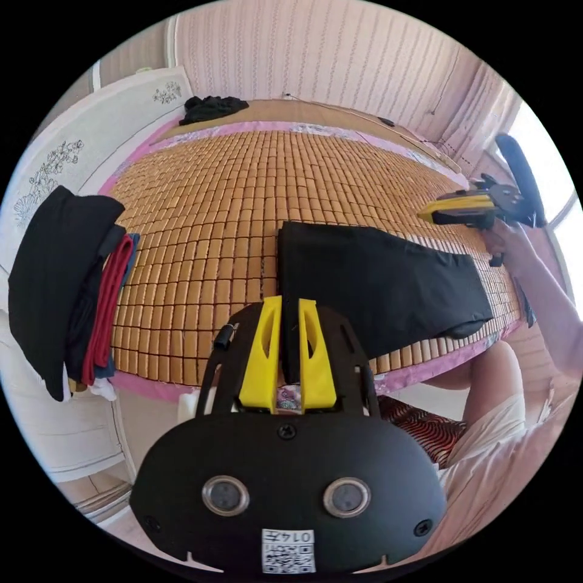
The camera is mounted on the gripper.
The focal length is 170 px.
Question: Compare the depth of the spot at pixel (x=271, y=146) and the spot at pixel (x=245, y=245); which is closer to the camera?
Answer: spot at pixel (x=245, y=245)

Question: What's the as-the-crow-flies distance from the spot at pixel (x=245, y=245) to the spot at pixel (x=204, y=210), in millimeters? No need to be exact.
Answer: 161

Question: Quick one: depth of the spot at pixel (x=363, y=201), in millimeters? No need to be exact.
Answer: 414

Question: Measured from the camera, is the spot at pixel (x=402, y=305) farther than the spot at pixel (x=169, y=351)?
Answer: yes

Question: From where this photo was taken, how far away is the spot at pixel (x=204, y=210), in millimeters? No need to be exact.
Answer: 348

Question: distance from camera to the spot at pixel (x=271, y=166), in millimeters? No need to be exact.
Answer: 429

